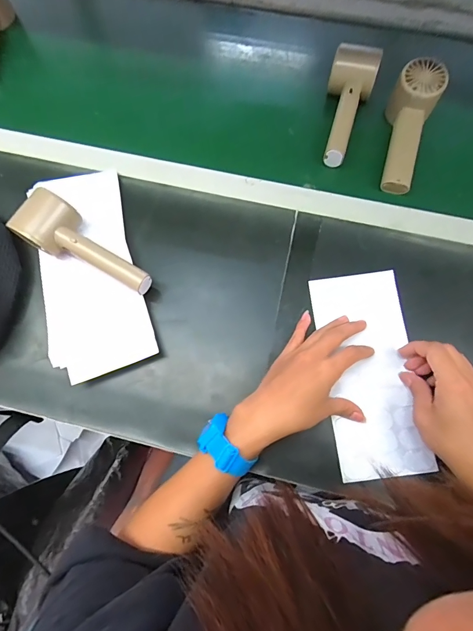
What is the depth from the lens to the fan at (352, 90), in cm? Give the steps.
Edges: (361, 45), (330, 167)
Real span parallel to the image plane: about 16.2 cm
Span in pixels = sqrt((361 - 330)^2 + (167 - 45)^2) = 126 px
Focal length: about 360 px
Distance from the camera = focal length * real span / span in pixels = 360 * 16.2 / 126 = 46.3 cm
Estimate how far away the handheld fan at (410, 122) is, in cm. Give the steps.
Edges: (429, 57), (382, 191)
Real span parallel to the image plane: about 17.9 cm
Span in pixels = sqrt((429 - 382)^2 + (191 - 57)^2) = 142 px
Distance from the camera = focal length * real span / span in pixels = 360 * 17.9 / 142 = 45.4 cm
